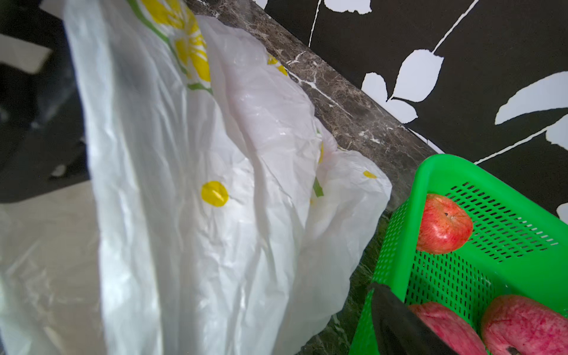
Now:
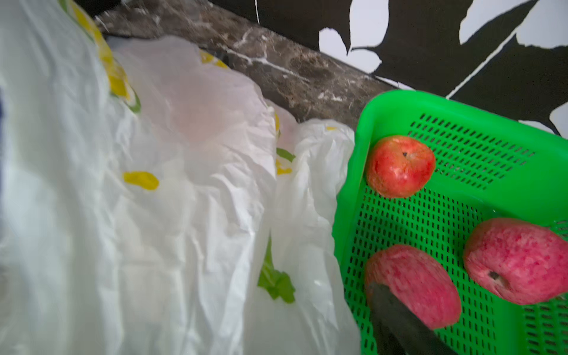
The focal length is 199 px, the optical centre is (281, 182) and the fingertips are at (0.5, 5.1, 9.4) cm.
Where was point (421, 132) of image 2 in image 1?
[458, 197]
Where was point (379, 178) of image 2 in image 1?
[419, 232]
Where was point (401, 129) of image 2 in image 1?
[441, 189]
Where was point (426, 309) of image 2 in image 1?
out of view
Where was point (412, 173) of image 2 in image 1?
[453, 235]
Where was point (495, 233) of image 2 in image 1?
[520, 311]
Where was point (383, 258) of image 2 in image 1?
[422, 314]
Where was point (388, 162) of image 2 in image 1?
[432, 219]
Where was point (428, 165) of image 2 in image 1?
[468, 231]
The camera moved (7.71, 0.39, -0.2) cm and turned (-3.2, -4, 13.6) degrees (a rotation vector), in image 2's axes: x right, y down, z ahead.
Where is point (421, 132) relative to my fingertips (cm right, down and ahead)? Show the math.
In image 1: (458, 197)
Lens distortion: small
Corrected for the turn = (458, 197) rotated by (3.2, 4, -13.6) degrees = (482, 140)
Parallax in x = 482 - 421 = 61 px
Pixels from centre = 482 - 281 = 201 px
Depth = (focal length * move right - pixels from centre * move ahead) / parallax = (199 * 7.71 - 201 * (-0.2)) / 61 = (1534.29 - (-40.2)) / 61 = 1574.49 / 61 = 25.8 cm
Right of the camera ≈ 18.3 cm
Down from the camera ≈ -6.0 cm
From the fingertips = (right, down, depth) - fingertips = (18.3, -6.0, 25.8) - (0.5, 5.1, 9.4) = (17.8, -11.1, 16.4) cm
Would the fingertips close on that exact spot? no
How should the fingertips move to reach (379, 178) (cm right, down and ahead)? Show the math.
In image 1: (419, 232)
Lens distortion: small
Corrected for the turn = (419, 232) rotated by (3.2, 4, -13.6) degrees = (446, 186)
Parallax in x = 446 - 379 = 67 px
Pixels from centre = 446 - 281 = 165 px
Depth = (focal length * move right - pixels from centre * move ahead) / parallax = (199 * 7.71 - 165 * (-0.2)) / 67 = (1534.29 - (-33)) / 67 = 1567.29 / 67 = 23.4 cm
Right of the camera = (x - centre x) * depth / focal length = (379 - 281) * 23.4 / 199 = 11.5 cm
Down from the camera = (y - centre y) * depth / focal length = (178 - 182) * 23.4 / 199 = -0.5 cm
From the fingertips = (right, down, depth) - fingertips = (11.5, -0.5, 23.4) - (0.5, 5.1, 9.4) = (11.0, -5.6, 14.0) cm
Would the fingertips close on that exact spot? no
